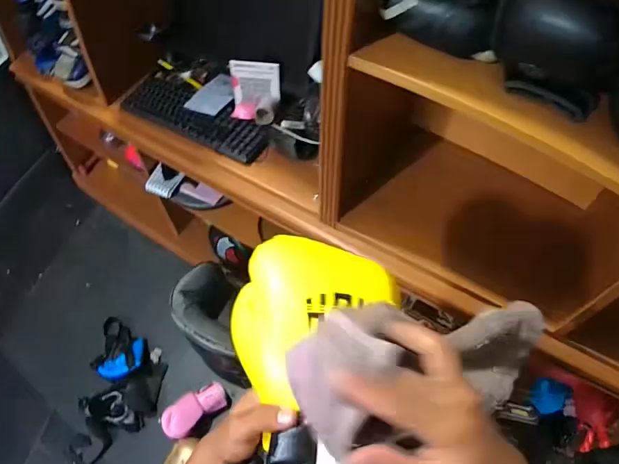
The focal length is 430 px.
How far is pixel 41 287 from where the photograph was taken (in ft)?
5.627

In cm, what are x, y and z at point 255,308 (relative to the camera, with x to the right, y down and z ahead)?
(-4.6, 6.4, 35.5)

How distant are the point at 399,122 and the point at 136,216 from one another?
1.282 metres

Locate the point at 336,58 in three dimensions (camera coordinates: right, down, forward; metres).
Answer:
(0.029, -0.219, 0.510)

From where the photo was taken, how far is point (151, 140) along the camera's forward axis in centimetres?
100.3

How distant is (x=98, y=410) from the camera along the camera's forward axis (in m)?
1.371

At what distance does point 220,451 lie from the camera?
341 mm

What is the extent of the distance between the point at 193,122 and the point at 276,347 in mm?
743

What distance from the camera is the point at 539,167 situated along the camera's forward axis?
34.15 inches

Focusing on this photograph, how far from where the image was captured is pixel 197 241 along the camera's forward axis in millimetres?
1639

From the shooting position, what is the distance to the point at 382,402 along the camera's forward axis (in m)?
0.241

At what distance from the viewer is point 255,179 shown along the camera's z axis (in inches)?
35.19

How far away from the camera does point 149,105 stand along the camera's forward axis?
1005 mm

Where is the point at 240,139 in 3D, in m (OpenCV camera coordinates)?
(-0.158, -0.205, 0.930)
